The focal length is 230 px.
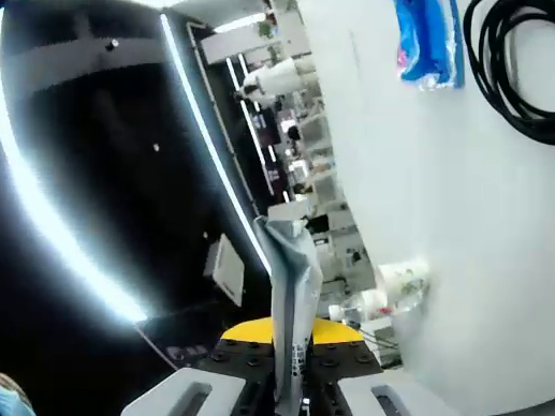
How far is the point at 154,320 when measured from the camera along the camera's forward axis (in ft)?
1.971

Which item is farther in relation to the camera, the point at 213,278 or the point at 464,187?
the point at 213,278

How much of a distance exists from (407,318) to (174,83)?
436.2 centimetres

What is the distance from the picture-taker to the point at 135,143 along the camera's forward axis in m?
2.304

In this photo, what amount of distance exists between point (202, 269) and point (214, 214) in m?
1.017

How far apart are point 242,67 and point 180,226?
4438 millimetres

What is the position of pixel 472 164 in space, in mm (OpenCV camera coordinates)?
(189, -44, 158)

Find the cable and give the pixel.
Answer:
[535, 61]

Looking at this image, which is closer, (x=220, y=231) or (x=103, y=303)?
(x=103, y=303)

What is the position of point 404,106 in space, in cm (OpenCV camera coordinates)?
(18.3, -15.0, 27.1)

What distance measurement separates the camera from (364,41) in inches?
12.10

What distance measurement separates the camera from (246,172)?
554.1 centimetres

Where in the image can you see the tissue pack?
(422,24)

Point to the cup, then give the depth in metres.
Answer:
(403,279), 0.304 metres

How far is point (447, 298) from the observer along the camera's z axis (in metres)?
0.244

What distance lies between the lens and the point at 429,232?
0.288 meters

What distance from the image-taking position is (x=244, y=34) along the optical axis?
440.2 cm

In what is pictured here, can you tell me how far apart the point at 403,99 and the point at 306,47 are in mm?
3025

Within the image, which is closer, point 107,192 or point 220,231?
point 107,192

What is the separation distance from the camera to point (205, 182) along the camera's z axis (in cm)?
367.9

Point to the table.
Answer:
(492,266)
